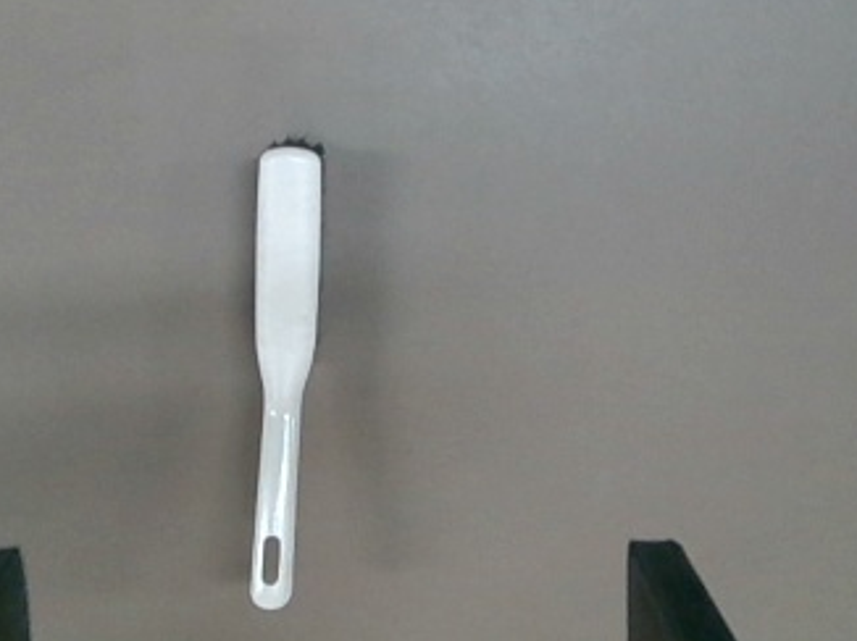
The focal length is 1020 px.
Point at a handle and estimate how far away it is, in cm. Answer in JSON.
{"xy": [279, 429], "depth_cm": 62.0}
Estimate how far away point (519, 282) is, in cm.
67.3
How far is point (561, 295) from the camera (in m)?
0.674
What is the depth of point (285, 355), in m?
0.627
